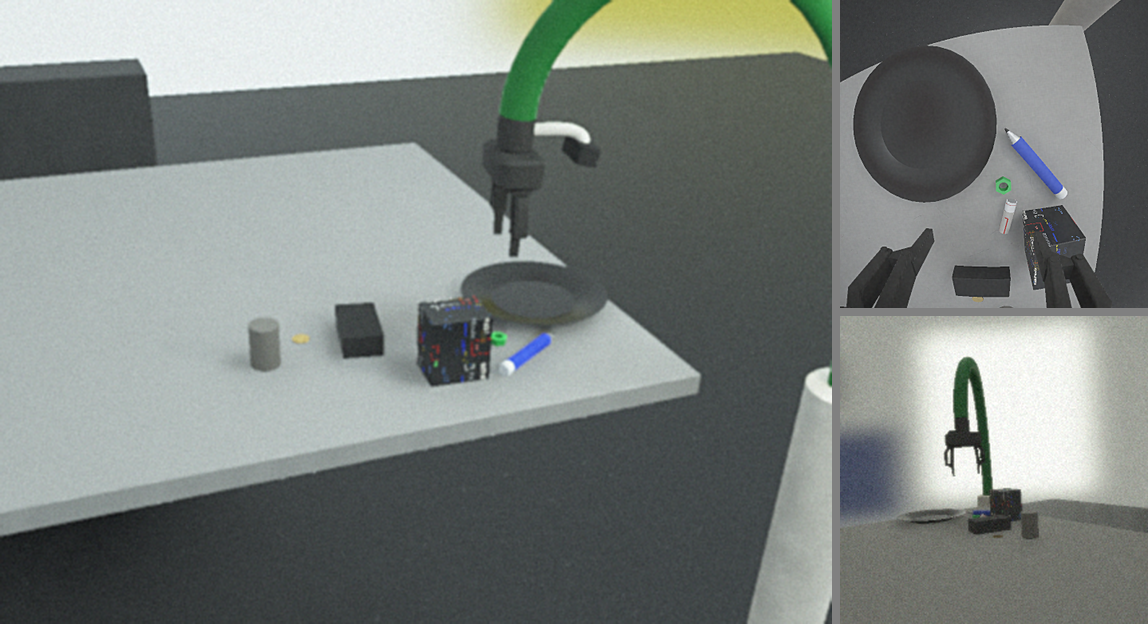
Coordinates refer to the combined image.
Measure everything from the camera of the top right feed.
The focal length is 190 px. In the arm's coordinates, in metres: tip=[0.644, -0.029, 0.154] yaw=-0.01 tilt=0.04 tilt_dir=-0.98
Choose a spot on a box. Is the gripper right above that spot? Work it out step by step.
Box: at (1054, 234)
Where the gripper would land: (987, 179)
Offset right in the picture ≈ 0.075 m
Offset up in the picture ≈ -0.044 m
Picture right, in the arm's axes = (cos(yaw), sin(yaw)) = (cos(-0.01), sin(-0.01)) = (1.000, -0.010)
Picture up, in the arm's axes = (-sin(yaw), cos(yaw)) = (0.010, 1.000)
Move = offset right * picture right + offset up * picture up = 0.075 * (1.000, -0.010) + (-0.044) * (0.010, 1.000) = (0.075, -0.045) m
Goal = tip + move = (0.644, -0.029) + (0.075, -0.045) = (0.719, -0.074) m
Distance to move = sqrt(0.075^2 + (-0.045)^2) = 0.087 m
Lined up (within 0.02 m)? 0.087 >= 0.02, so no
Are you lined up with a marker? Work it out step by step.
Marker: at (1036, 164)
Where the gripper would land: (987, 179)
Offset right in the picture ≈ 0.059 m
Offset up in the picture ≈ 0.024 m
Picture right, in the arm's axes = (cos(yaw), sin(yaw)) = (cos(-0.01), sin(-0.01)) = (1.000, -0.010)
Picture up, in the arm's axes = (-sin(yaw), cos(yaw)) = (0.010, 1.000)
Move = offset right * picture right + offset up * picture up = 0.059 * (1.000, -0.010) + 0.024 * (0.010, 1.000) = (0.059, 0.023) m
Goal = tip + move = (0.644, -0.029) + (0.059, 0.023) = (0.703, -0.006) m
Distance to move = sqrt(0.059^2 + 0.023^2) = 0.063 m
Lined up (within 0.02 m)? 0.063 >= 0.02, so no
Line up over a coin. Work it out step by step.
Coin: at (977, 299)
Where the gripper would land: (987, 179)
Offset right in the picture ≈ -0.024 m
Offset up in the picture ≈ -0.257 m
Picture right, in the arm's axes = (cos(yaw), sin(yaw)) = (cos(-0.01), sin(-0.01)) = (1.000, -0.010)
Picture up, in the arm's axes = (-sin(yaw), cos(yaw)) = (0.010, 1.000)
Move = offset right * picture right + offset up * picture up = -0.024 * (1.000, -0.010) + (-0.257) * (0.010, 1.000) = (-0.027, -0.257) m
Goal = tip + move = (0.644, -0.029) + (-0.027, -0.257) = (0.617, -0.286) m
Distance to move = sqrt((-0.027)^2 + (-0.257)^2) = 0.258 m
Lined up to begin with (within 0.02 m)? 0.258 >= 0.02, so no
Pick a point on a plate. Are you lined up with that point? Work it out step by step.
Plate: at (924, 124)
Where the gripper would land: (987, 179)
Offset right in the picture ≈ -0.081 m
Offset up in the picture ≈ 0.073 m
Picture right, in the arm's axes = (cos(yaw), sin(yaw)) = (cos(-0.01), sin(-0.01)) = (1.000, -0.010)
Picture up, in the arm's axes = (-sin(yaw), cos(yaw)) = (0.010, 1.000)
Move = offset right * picture right + offset up * picture up = -0.081 * (1.000, -0.010) + 0.073 * (0.010, 1.000) = (-0.080, 0.074) m
Goal = tip + move = (0.644, -0.029) + (-0.080, 0.074) = (0.564, 0.045) m
Distance to move = sqrt((-0.080)^2 + 0.074^2) = 0.109 m
Lined up (within 0.02 m)? 0.109 >= 0.02, so no
